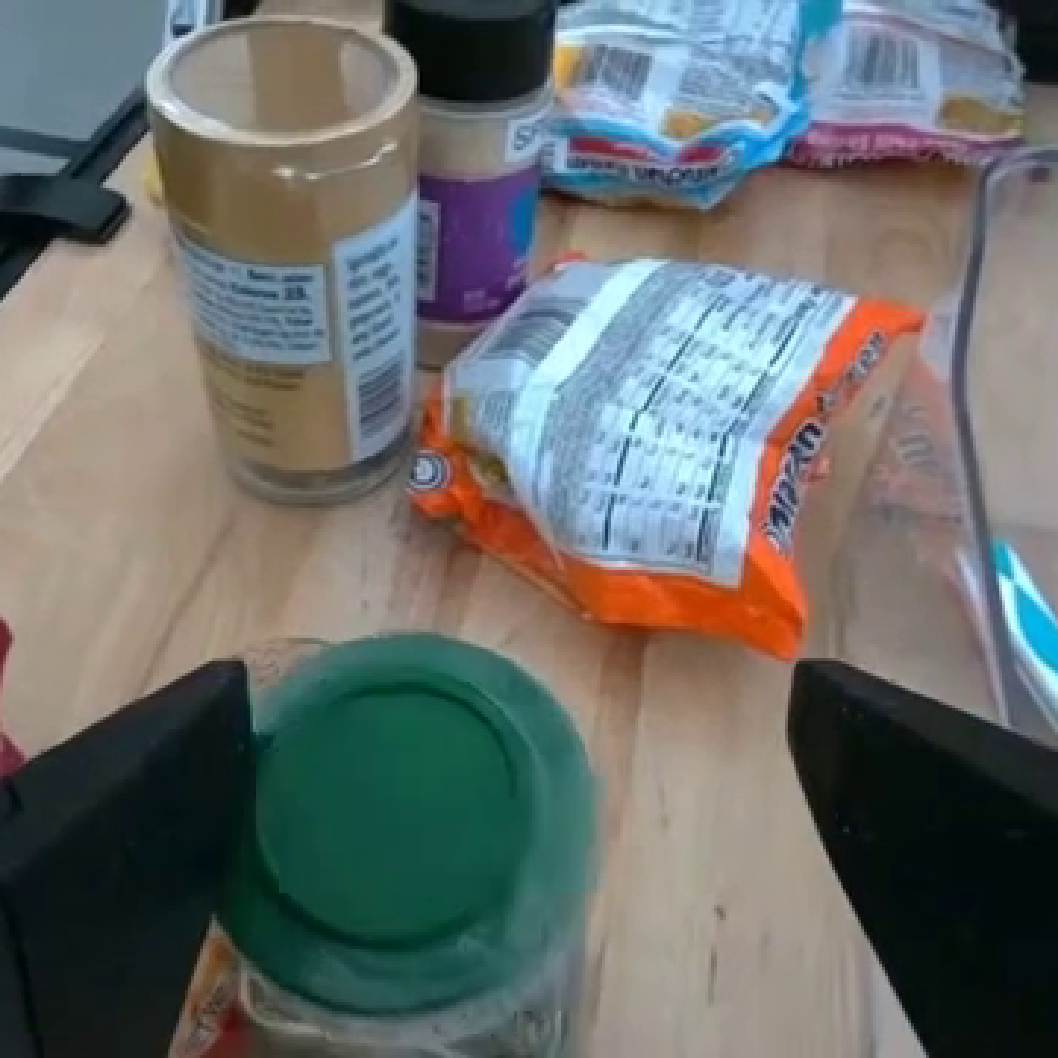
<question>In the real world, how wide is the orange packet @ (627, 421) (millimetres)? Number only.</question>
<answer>100</answer>
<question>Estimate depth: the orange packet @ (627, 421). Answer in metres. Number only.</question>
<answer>0.235</answer>
